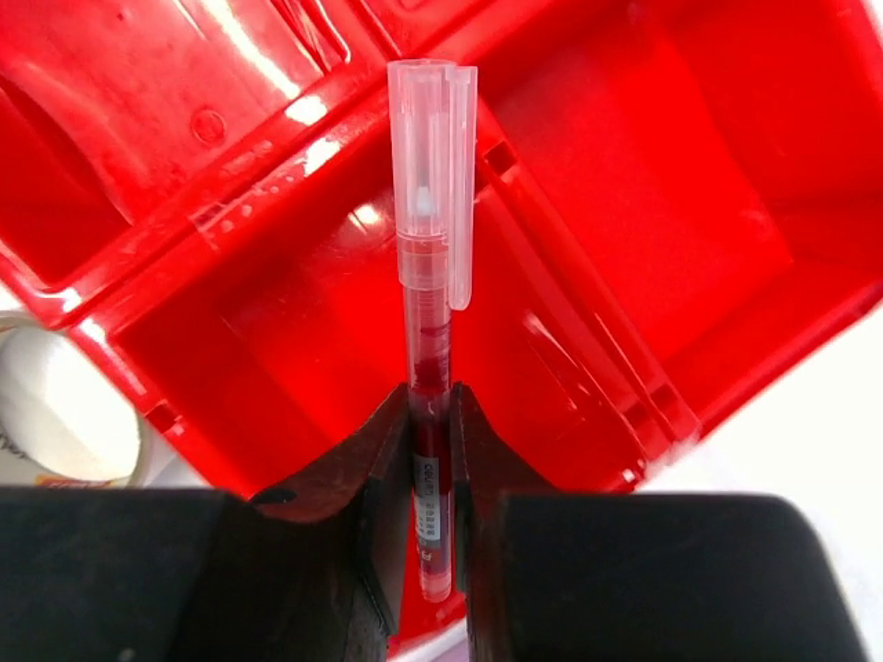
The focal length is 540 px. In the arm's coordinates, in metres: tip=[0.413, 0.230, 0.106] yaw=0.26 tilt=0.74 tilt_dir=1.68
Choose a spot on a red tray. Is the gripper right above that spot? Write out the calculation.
Red tray: at (679, 192)
Spot straight below the gripper: (432, 396)
Offset right in the picture: about 0.117 m
Offset up in the picture: about 0.065 m
Picture right, in the arm's axes = (cos(yaw), sin(yaw)) = (cos(0.26), sin(0.26)) = (0.966, 0.257)
Picture up, in the arm's axes = (-sin(yaw), cos(yaw)) = (-0.257, 0.966)
Move = offset right * picture right + offset up * picture up = 0.117 * (0.966, 0.257) + 0.065 * (-0.257, 0.966) = (0.096, 0.093) m
Target = tip + move = (0.413, 0.230) + (0.096, 0.093) = (0.509, 0.323) m
Length of the move = sqrt(0.096^2 + 0.093^2) = 0.134 m
Lined up (within 0.02 m)? 0.134 >= 0.02, so no
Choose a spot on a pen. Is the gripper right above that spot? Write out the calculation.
Pen: at (433, 93)
Spot straight below the gripper: (432, 396)
Offset right in the picture: about -0.005 m
Offset up in the picture: about 0.064 m
Picture right, in the arm's axes = (cos(yaw), sin(yaw)) = (cos(0.26), sin(0.26)) = (0.966, 0.257)
Picture up, in the arm's axes = (-sin(yaw), cos(yaw)) = (-0.257, 0.966)
Move = offset right * picture right + offset up * picture up = -0.005 * (0.966, 0.257) + 0.064 * (-0.257, 0.966) = (-0.021, 0.061) m
Target = tip + move = (0.413, 0.230) + (-0.021, 0.061) = (0.392, 0.291) m
Length of the move = sqrt((-0.021)^2 + 0.061^2) = 0.065 m
Lined up (within 0.02 m)? 0.065 >= 0.02, so no
